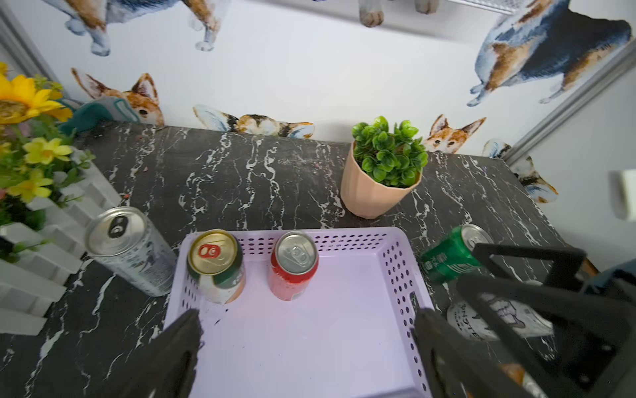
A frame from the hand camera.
On a round trip from its current spot to the gold-topped can seen at (215, 257) and back, does the gripper's outbound leg head left in the camera view? Yes.
Measuring sideways from the silver can seen at (124, 242), which edge of the frame, right or left, could a ruler reach in the shortest distance? Left.
